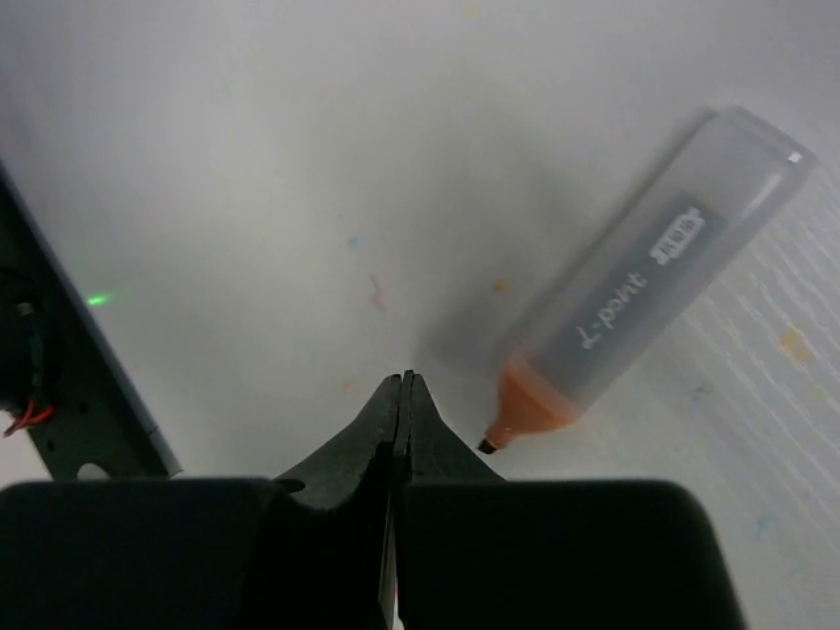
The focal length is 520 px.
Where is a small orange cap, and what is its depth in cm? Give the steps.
Pixel: (532, 407)
Edges: (508, 365), (531, 432)
Size in pixels = √((531 − 508)² + (432 − 365)²) = 71 px
True size ≈ 1.8 cm
Distance from the camera = focal length × true size ÷ size in pixels = 520 × 1.8 ÷ 71 = 13.2 cm
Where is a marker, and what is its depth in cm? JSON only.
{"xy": [739, 169], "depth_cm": 11.0}
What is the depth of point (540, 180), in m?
0.131
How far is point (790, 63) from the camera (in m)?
0.104
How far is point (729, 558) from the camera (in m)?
0.127
